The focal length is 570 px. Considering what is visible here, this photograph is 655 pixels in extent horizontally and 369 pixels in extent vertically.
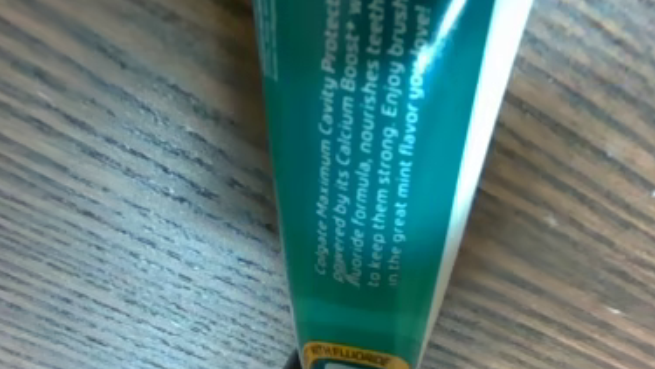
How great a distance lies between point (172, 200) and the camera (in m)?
0.08

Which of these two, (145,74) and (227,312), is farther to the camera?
(227,312)

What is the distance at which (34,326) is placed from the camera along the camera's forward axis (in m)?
0.10

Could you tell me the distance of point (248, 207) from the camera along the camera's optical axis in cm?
8.0

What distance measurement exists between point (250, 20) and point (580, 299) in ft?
0.21

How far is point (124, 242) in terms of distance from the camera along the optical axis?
0.279ft

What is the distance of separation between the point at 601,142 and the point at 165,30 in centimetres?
5.6

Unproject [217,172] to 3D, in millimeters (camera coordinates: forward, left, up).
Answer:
(77, 15, 2)

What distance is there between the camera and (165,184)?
0.08 meters

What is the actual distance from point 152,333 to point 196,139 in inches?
1.54

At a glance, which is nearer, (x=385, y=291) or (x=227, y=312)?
(x=385, y=291)

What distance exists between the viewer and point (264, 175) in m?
0.08

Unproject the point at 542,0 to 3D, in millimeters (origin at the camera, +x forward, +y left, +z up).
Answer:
(62, -24, 20)

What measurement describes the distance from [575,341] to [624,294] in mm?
12

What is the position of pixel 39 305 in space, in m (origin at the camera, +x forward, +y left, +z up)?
(0.094, 0.047, -0.020)

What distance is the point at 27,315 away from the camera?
95 mm

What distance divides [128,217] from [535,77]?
0.06 metres

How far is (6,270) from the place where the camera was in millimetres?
90

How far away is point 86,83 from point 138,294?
0.04 meters

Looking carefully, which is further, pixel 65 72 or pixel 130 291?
pixel 130 291

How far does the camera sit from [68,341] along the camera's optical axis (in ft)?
0.32
